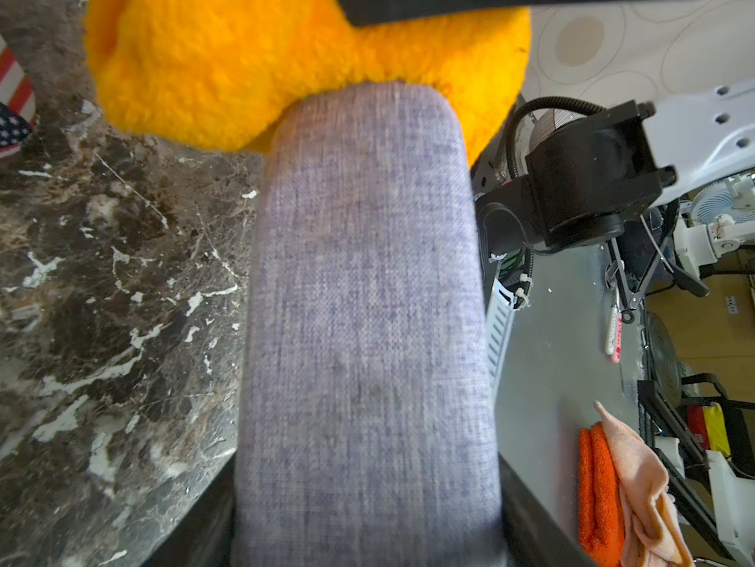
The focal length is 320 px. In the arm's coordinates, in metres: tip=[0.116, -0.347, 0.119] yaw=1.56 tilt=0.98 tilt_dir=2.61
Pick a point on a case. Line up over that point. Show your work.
Case: pixel (371, 316)
Going straight down, the gripper lands at: (365, 460)
Offset right in the image ≈ -0.020 m
Offset up in the image ≈ 0.033 m
Image right, in the arm's axes = (cos(yaw), sin(yaw)) = (cos(1.56), sin(1.56)) = (0.011, 1.000)
Image up, in the arm's axes = (-sin(yaw), cos(yaw)) = (-1.000, 0.011)
Move = offset right * image right + offset up * image up = -0.020 * (0.011, 1.000) + 0.033 * (-1.000, 0.011) = (-0.033, -0.020) m
New position = tip + move = (0.116, -0.347) + (-0.033, -0.020) = (0.083, -0.367) m
Length of the move = sqrt((-0.033)^2 + (-0.020)^2) = 0.039 m
Lined up before the move (within 0.02 m)? 0.039 >= 0.02, so no
